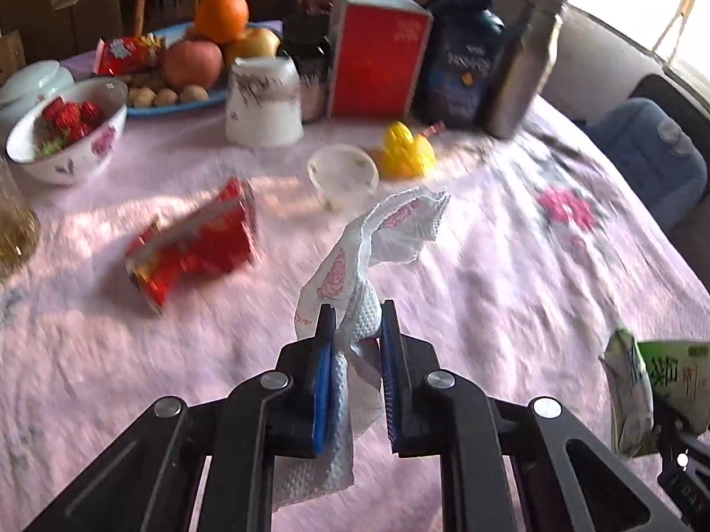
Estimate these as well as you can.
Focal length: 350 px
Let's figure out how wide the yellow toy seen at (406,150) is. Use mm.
54 mm
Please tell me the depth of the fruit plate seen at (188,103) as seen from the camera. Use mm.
349 mm
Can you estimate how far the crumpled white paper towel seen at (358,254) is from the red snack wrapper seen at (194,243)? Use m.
0.130 m
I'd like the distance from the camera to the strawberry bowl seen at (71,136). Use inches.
10.3 in
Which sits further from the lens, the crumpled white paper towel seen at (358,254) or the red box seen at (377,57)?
the red box
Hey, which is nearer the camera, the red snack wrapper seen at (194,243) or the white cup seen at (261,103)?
the red snack wrapper
